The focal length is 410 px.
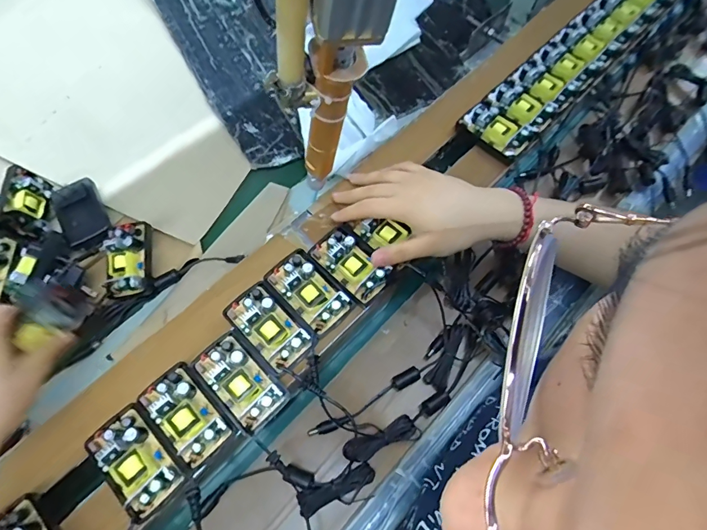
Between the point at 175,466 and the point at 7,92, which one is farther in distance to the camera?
the point at 7,92

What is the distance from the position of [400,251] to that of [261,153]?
25.7 centimetres

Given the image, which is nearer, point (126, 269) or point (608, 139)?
point (126, 269)

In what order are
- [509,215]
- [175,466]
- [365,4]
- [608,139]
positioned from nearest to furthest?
1. [365,4]
2. [175,466]
3. [509,215]
4. [608,139]

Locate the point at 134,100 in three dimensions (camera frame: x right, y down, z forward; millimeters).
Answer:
(-302, -227, 560)

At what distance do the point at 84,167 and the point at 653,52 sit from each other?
809 millimetres

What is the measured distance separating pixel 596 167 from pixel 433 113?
0.686ft

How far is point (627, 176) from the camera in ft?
1.66

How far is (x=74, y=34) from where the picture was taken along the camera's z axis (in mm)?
600

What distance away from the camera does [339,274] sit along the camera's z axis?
399mm

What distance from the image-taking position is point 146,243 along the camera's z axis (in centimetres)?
44.3

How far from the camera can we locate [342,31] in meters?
0.22

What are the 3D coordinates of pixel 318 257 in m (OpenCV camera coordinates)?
(-0.034, -0.008, 0.404)

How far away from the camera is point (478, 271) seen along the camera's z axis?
498mm

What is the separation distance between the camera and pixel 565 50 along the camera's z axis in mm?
514

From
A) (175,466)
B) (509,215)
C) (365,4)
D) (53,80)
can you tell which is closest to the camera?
(365,4)

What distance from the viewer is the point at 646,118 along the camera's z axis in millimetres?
561

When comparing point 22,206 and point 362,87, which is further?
point 362,87

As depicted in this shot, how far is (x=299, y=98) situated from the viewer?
0.28 metres

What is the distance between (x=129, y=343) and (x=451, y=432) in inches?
13.16

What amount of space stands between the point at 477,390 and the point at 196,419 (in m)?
0.26

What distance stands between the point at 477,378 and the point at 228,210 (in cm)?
34.3

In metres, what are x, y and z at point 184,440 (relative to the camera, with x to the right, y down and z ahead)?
(-0.135, 0.141, 0.326)
